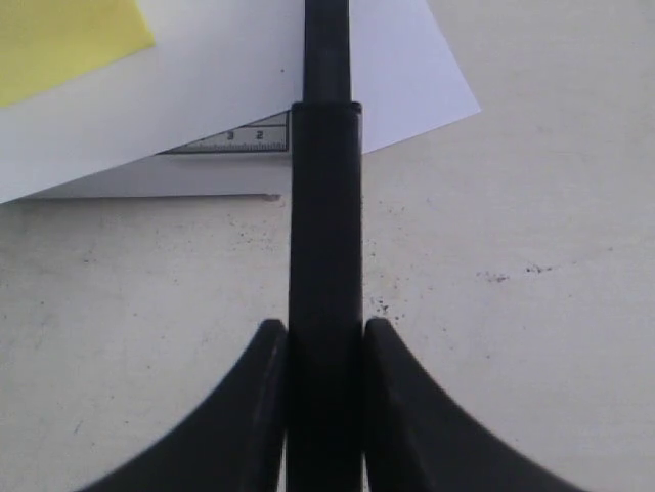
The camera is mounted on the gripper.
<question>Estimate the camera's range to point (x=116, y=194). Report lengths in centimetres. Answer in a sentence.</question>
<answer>The camera sees point (x=116, y=194) at a depth of 20.0 centimetres.</answer>
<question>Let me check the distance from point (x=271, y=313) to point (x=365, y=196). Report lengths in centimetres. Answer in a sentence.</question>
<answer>As the crow flies, point (x=271, y=313) to point (x=365, y=196) is 5.8 centimetres.</answer>
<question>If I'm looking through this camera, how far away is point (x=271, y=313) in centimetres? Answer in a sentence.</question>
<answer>Seen from the camera, point (x=271, y=313) lies at a depth of 18.8 centimetres.</answer>
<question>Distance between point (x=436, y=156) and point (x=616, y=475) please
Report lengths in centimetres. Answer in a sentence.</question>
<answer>A straight line from point (x=436, y=156) to point (x=616, y=475) would be 12.6 centimetres long.</answer>
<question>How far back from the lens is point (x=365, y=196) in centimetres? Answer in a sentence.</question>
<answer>The image puts point (x=365, y=196) at a depth of 20.0 centimetres.</answer>
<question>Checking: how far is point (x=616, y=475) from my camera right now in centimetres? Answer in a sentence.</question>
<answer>From the lens, point (x=616, y=475) is about 16.5 centimetres away.</answer>
